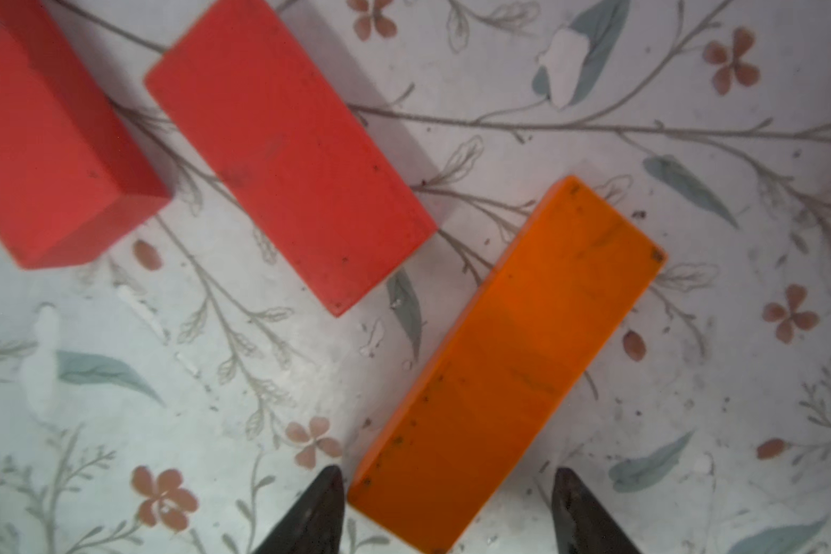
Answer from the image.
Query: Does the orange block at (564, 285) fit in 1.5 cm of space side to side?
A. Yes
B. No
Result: B
